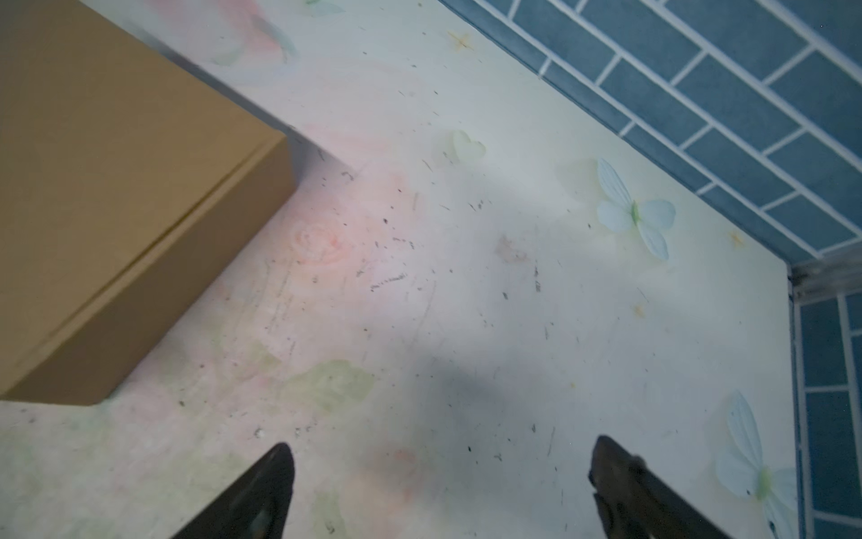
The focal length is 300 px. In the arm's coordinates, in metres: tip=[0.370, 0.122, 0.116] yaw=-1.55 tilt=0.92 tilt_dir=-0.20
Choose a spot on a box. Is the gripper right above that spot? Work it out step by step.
Box: pixel (116, 186)
Going straight down, the gripper lands at: (390, 439)
Gap right in the picture ≈ -0.144 m
Gap up in the picture ≈ 0.102 m
Picture right, in the arm's axes = (cos(yaw), sin(yaw)) = (cos(-1.55), sin(-1.55)) = (0.021, -1.000)
Picture up, in the arm's axes = (-sin(yaw), cos(yaw)) = (1.000, 0.021)
Move = gap right · picture right + gap up · picture up = -0.144 · (0.021, -1.000) + 0.102 · (1.000, 0.021) = (0.099, 0.146) m
New position = tip + move = (0.370, 0.122) + (0.099, 0.146) = (0.469, 0.268) m
Distance to move = √(0.099² + 0.146²) = 0.176 m
Lined up (within 0.02 m)? 0.176 ≥ 0.02, so no
